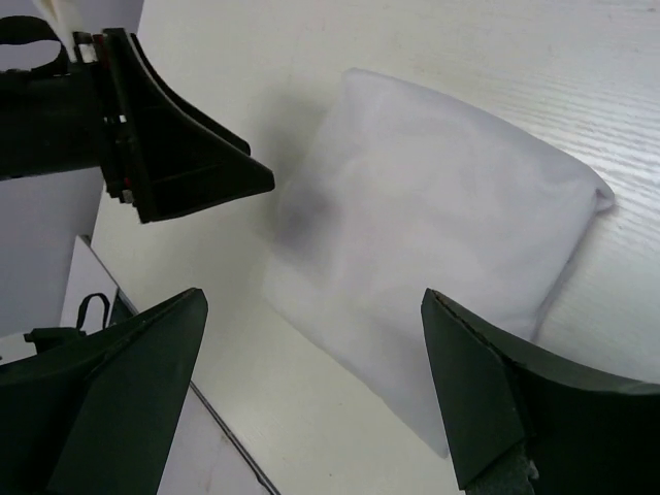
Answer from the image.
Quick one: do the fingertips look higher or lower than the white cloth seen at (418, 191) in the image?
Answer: The fingertips are lower in the image.
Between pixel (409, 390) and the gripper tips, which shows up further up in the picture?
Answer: In the picture, the gripper tips appear further up.
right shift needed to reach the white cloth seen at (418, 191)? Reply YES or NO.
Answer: YES
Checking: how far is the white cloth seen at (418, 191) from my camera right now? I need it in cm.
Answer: It's 31.7 centimeters away.
